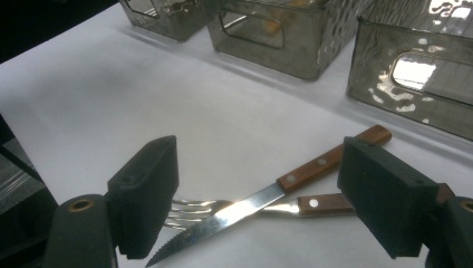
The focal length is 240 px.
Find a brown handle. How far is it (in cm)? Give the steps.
Location: (327, 203)
Opposite edges: (325, 195), (326, 215)
Apparent span = √((326 − 325)² + (215 − 195)²) = 20 px
Physical span ≈ 1.3 cm
Distance = focal length × physical span / apparent span = 240 × 1.3 / 20 = 15.6 cm
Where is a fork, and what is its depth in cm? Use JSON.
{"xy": [190, 212], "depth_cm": 18.8}
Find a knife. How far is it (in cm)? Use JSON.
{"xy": [317, 168], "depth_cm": 18.1}
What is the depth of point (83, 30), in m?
0.451
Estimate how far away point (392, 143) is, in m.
0.193
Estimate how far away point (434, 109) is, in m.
0.182
